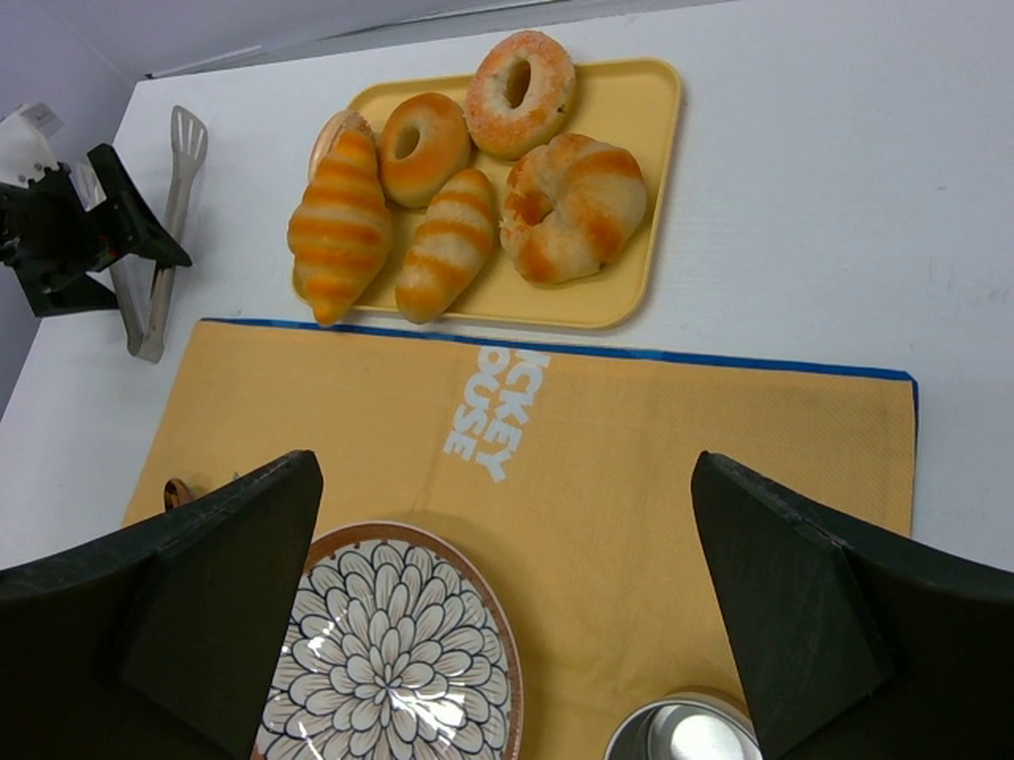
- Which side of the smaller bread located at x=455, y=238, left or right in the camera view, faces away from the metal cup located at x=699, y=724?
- left
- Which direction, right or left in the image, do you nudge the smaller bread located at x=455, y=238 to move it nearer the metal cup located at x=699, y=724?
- right
